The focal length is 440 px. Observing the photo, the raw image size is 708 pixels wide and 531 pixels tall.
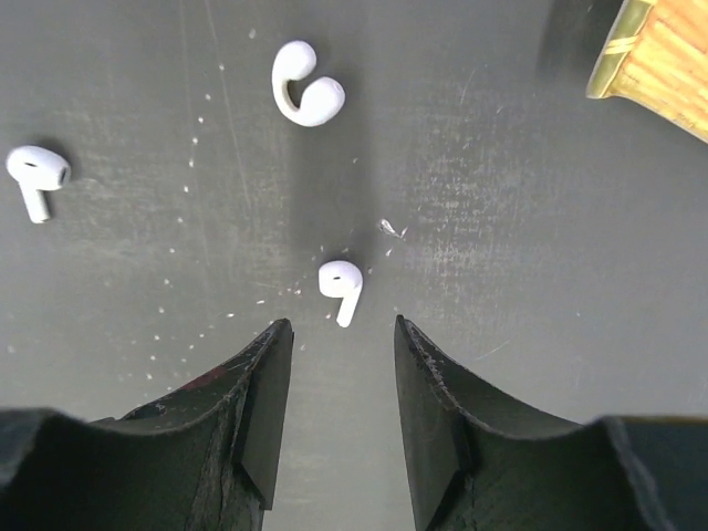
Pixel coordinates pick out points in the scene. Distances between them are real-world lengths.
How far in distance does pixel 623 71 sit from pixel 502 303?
10.1cm

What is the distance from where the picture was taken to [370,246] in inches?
7.20

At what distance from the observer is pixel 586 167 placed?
0.170 meters

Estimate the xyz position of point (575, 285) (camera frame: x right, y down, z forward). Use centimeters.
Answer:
(9.9, 0.8, 19.2)

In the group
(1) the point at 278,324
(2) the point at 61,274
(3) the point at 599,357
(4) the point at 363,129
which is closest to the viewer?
(1) the point at 278,324

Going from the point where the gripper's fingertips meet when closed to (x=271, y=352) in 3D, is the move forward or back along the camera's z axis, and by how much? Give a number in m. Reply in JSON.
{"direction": "back", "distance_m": 0.039}

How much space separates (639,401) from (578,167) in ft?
0.435

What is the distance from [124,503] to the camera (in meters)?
0.044

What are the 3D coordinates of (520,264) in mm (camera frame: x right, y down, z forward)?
(72, -2, 187)

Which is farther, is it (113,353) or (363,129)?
(113,353)

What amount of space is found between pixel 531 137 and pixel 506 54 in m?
0.032

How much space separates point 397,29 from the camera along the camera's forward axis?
0.491ft

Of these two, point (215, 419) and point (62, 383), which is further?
point (62, 383)

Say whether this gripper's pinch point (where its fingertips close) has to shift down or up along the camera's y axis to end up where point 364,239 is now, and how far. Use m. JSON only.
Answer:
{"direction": "up", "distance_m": 0.032}

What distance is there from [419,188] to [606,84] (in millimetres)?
70

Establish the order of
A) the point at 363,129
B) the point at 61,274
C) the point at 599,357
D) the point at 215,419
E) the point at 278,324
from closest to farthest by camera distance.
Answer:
1. the point at 215,419
2. the point at 278,324
3. the point at 363,129
4. the point at 61,274
5. the point at 599,357

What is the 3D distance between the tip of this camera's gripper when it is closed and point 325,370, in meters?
0.067

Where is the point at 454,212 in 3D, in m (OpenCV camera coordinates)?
(0.041, -0.023, 0.177)

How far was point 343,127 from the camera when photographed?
0.163 meters

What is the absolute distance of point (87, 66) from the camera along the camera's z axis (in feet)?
0.502

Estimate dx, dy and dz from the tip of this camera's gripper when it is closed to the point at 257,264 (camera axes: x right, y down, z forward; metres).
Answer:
(-0.038, -0.022, 0.037)

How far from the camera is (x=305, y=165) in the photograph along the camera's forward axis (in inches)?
6.63

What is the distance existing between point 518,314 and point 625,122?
0.291 ft

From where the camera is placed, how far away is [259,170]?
169 millimetres

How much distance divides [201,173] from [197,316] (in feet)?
0.217

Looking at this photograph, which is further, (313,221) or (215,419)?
(313,221)

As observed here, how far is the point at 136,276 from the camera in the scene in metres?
0.187
